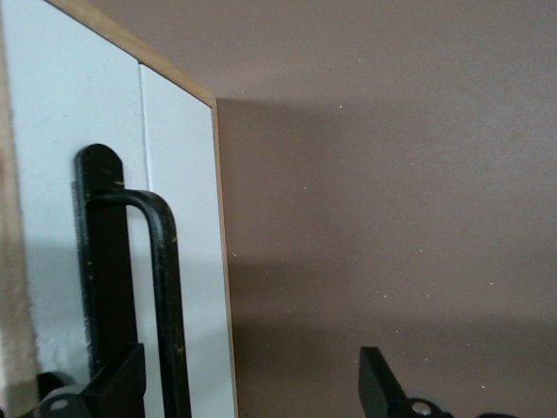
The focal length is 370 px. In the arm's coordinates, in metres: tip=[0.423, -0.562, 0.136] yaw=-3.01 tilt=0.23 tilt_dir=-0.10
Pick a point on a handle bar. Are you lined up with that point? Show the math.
Handle bar: at (165, 312)
Where the gripper would land: (301, 297)
Error right in the image ≈ -0.033 m
Error up in the image ≈ 0.029 m, after correcting for the viewing angle (in raw pixels, the point is below the landing spot)
Image right, in the arm's axes = (cos(yaw), sin(yaw)) = (cos(-3.01), sin(-3.01)) = (-0.991, -0.131)
Image up, in the arm's axes = (-sin(yaw), cos(yaw)) = (0.131, -0.991)
Move = error right × image right + error up × image up = -0.033 × (-0.991, -0.131) + 0.029 × (0.131, -0.991) = (0.037, -0.024) m
Target = tip + move = (0.423, -0.562) + (0.037, -0.024) = (0.460, -0.586) m
Distance to move = √(0.037² + (-0.024)²) = 0.044 m
Lined up (within 0.02 m)? 0.044 ≥ 0.02, so no
